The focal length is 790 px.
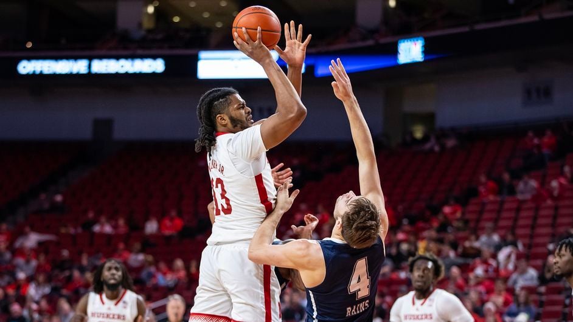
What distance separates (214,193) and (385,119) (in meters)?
19.1

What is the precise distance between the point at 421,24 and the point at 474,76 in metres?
2.65

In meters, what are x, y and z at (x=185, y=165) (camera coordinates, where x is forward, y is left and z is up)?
(21.91, 2.81, -0.13)

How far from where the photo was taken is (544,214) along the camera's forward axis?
44.4 ft

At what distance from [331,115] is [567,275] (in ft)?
61.7

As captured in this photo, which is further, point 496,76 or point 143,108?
point 143,108

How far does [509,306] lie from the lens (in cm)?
1034

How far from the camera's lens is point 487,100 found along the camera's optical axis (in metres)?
20.9

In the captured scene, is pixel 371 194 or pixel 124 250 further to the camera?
pixel 124 250

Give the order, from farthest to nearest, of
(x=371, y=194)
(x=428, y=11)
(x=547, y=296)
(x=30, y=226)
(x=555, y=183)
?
1. (x=428, y=11)
2. (x=30, y=226)
3. (x=555, y=183)
4. (x=547, y=296)
5. (x=371, y=194)

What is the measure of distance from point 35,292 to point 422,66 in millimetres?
10584

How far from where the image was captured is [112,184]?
2148 cm

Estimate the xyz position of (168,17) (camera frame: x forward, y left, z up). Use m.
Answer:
(26.70, 4.00, 4.87)

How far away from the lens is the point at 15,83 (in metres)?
23.4

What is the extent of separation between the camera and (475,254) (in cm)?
1263

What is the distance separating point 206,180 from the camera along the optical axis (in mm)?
20625

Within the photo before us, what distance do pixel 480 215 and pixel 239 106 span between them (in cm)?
1121

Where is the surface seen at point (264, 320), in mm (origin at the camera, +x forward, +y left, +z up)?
(4129, 114, -840)

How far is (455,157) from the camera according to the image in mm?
18375

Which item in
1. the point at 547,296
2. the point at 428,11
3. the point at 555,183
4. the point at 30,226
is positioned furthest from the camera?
the point at 428,11

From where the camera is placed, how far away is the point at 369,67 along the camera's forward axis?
65.5 ft

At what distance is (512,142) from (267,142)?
14.9 metres
